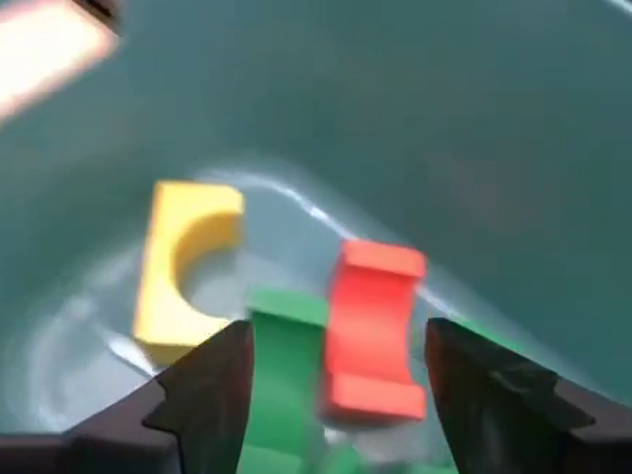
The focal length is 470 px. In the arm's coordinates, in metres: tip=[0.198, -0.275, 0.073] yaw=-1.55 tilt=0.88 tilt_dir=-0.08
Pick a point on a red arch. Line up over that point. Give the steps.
Red arch: pixel (375, 349)
Going straight down, the gripper lands at: (306, 393)
Offset right in the image: about 0.024 m
Offset up in the image: about 0.015 m
Image right, in the arm's axes = (cos(yaw), sin(yaw)) = (cos(-1.55), sin(-1.55)) = (0.021, -1.000)
Image up, in the arm's axes = (-sin(yaw), cos(yaw)) = (1.000, 0.021)
Move = offset right * image right + offset up * image up = 0.024 * (0.021, -1.000) + 0.015 * (1.000, 0.021) = (0.016, -0.024) m
New position = tip + move = (0.198, -0.275) + (0.016, -0.024) = (0.214, -0.299) m
Distance to move = sqrt(0.016^2 + (-0.024)^2) = 0.029 m
Already lined up (within 0.02 m)? 0.029 >= 0.02, so no
